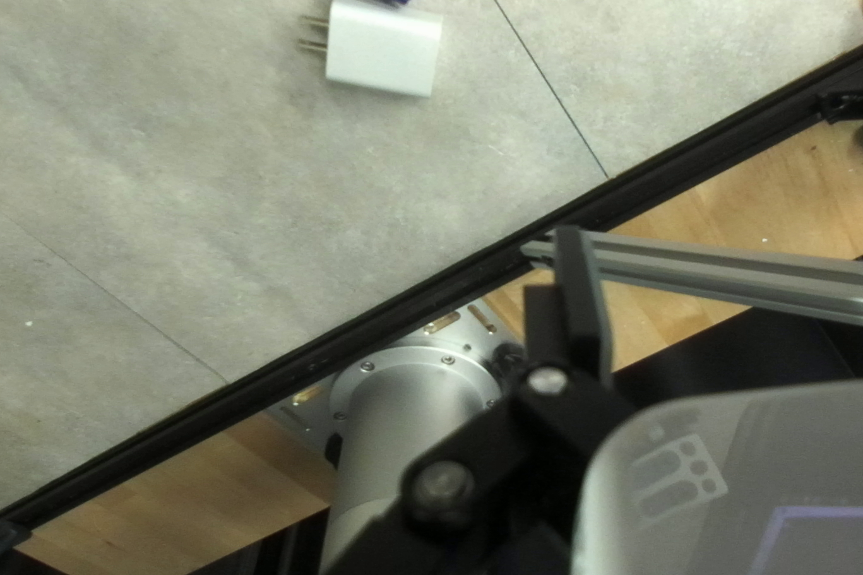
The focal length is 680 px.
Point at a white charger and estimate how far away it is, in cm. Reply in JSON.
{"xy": [383, 38], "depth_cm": 32.2}
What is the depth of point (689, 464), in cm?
7.4
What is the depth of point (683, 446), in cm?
7.6
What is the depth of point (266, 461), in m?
0.53
